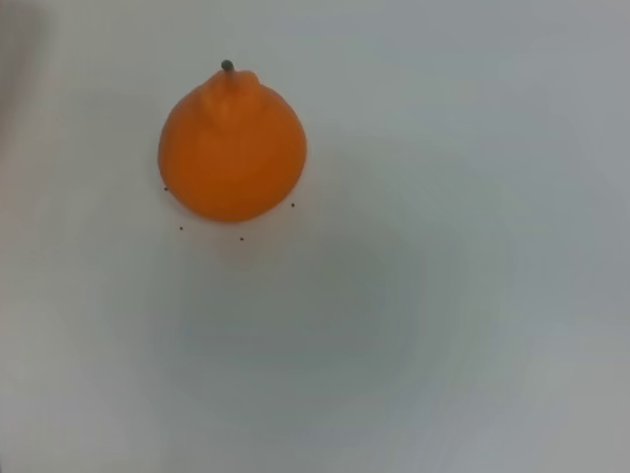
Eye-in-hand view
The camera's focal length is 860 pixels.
Estimate depth: the orange. [cm] Digits only.
44.7
Any worktop in view?
yep
The spot at 303,116 and the spot at 309,243: distance? [cm] Digits only.
10.8
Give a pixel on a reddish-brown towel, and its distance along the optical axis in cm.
reddish-brown towel not found
71 centimetres: is the spot at 476,113 farther than that from the camera?
nope
